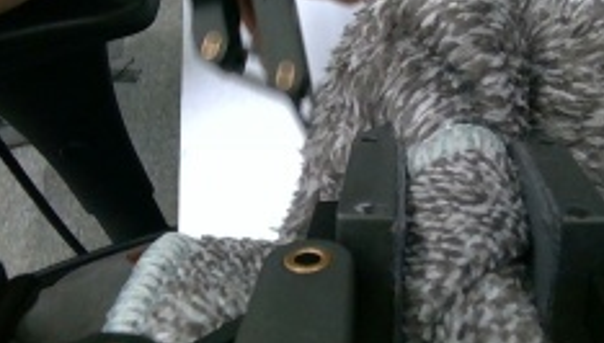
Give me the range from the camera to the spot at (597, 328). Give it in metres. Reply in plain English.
The estimated depth of the spot at (597, 328) from the camera is 0.069 m.

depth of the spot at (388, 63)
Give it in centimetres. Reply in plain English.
Seen from the camera, the spot at (388, 63) lies at a depth of 11.1 cm.

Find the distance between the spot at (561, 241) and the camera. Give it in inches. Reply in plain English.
From where the picture was taken, the spot at (561, 241) is about 2.7 in away.

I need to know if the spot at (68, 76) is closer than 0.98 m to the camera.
Yes.

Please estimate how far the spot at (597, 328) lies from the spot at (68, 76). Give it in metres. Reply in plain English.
The straight-line distance between the spot at (597, 328) and the spot at (68, 76) is 0.417 m.

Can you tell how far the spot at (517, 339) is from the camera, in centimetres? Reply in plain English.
From the lens, the spot at (517, 339) is about 7.2 cm away.

